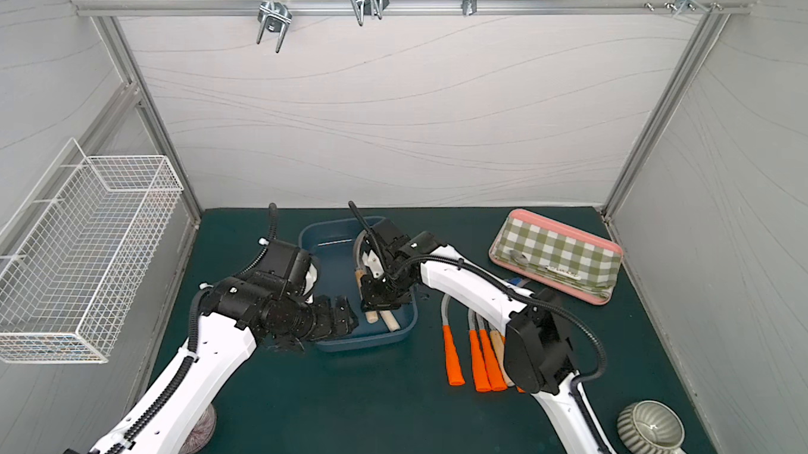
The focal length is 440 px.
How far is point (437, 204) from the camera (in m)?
1.259
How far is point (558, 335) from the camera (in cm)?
61.2
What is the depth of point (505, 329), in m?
0.578
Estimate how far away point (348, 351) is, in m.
0.953
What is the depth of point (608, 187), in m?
1.225
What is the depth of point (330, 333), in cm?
67.0
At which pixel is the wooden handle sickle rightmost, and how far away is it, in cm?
(390, 321), 99.3 cm
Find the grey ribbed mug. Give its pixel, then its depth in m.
(653, 430), 0.848 m
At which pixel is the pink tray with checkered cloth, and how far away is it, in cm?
(576, 262), 112.0 cm
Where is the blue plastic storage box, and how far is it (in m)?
(330, 241), 1.135 m
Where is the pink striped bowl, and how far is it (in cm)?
(202, 434), 83.3 cm
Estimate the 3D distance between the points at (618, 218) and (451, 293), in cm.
82.3
